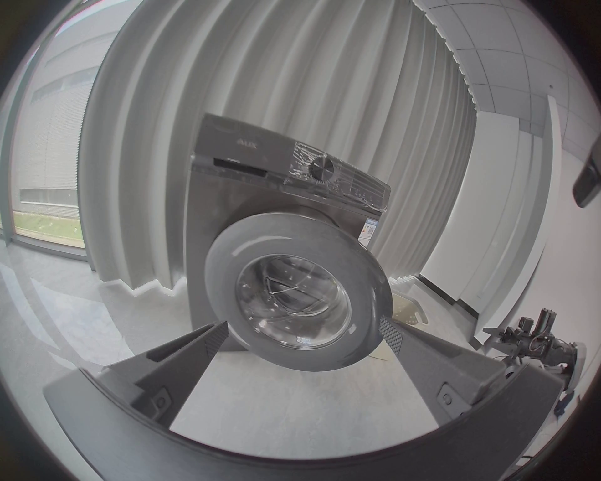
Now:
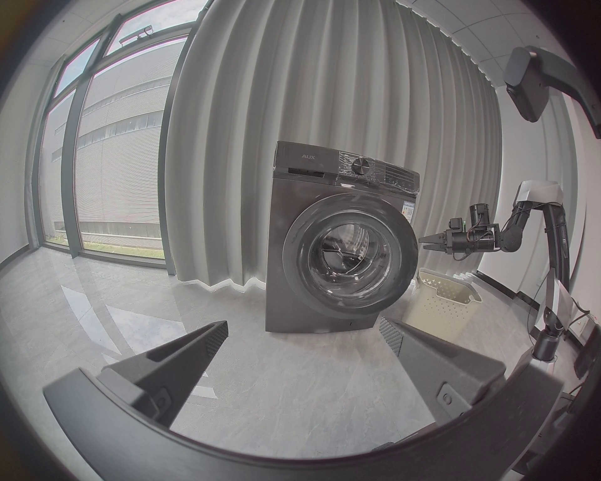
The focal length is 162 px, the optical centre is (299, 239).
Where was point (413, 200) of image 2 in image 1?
[377, 218]
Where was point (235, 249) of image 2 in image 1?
[159, 247]
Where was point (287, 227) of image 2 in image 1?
[210, 243]
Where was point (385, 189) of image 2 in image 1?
[348, 203]
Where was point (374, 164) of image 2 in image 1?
[340, 168]
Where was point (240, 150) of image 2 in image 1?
[171, 121]
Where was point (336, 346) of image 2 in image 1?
[275, 364]
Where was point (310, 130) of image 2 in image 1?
[267, 106]
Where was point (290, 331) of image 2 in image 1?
[224, 350]
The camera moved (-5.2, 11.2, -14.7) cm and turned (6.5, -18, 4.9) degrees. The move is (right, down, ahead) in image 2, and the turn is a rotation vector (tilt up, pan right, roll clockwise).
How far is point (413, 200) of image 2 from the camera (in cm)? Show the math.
Match in image 1: (377, 218)
Lens distortion: too large to triangulate
Depth ~ 58.0 cm
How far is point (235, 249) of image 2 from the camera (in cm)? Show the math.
Match in image 1: (159, 247)
Lens distortion: too large to triangulate
Depth ~ 97.6 cm
